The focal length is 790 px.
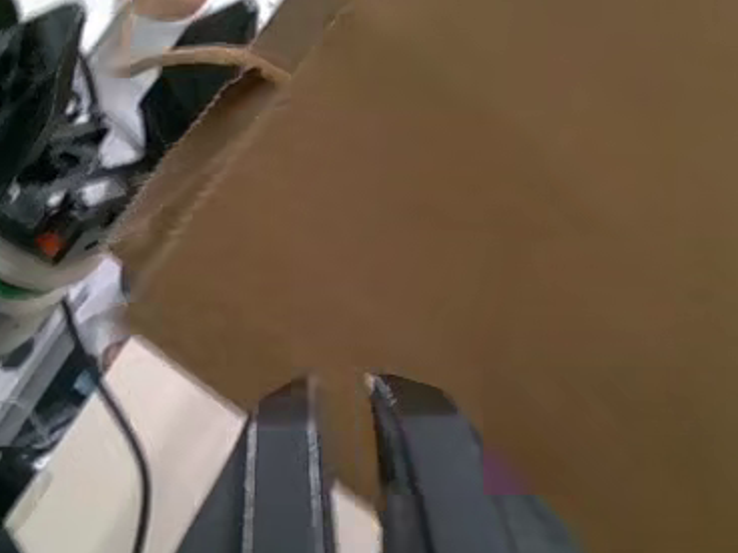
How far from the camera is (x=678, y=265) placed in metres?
0.142

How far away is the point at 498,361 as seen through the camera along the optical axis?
0.431ft

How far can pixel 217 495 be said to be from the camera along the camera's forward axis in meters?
0.071

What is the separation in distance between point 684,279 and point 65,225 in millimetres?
213

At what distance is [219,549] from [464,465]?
24mm

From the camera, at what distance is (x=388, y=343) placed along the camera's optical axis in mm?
128

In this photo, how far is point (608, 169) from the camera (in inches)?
5.52

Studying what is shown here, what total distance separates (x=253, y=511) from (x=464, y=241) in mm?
71

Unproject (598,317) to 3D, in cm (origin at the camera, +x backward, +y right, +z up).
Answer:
(-13.2, 3.7, -0.7)

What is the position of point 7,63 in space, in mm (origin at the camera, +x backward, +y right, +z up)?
(-255, -120, 71)

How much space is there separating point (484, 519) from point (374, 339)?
0.061 meters

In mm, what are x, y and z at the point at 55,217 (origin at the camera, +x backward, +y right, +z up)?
(-273, -112, 21)

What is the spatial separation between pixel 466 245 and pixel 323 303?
2.4cm

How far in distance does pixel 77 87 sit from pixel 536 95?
0.586 ft

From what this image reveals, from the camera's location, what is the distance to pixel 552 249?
13.2 centimetres

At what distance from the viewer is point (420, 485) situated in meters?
0.071

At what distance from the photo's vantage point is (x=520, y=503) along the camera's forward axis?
71 mm

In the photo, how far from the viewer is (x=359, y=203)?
0.418 ft
